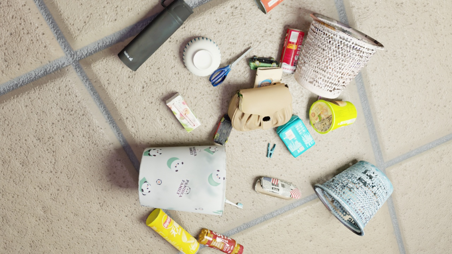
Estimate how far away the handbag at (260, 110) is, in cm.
101.5
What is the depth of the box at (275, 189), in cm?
115.6
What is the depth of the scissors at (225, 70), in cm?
101.2
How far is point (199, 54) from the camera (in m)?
0.934
